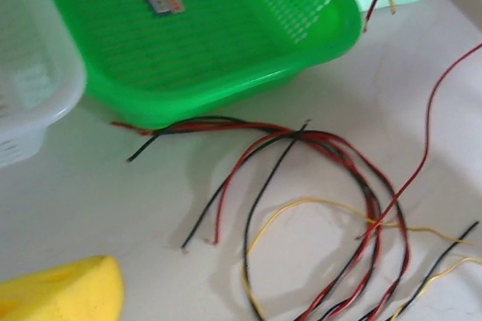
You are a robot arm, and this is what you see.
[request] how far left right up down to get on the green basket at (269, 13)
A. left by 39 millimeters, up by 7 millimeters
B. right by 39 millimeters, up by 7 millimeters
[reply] A.
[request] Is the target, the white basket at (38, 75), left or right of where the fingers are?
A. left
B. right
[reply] A.
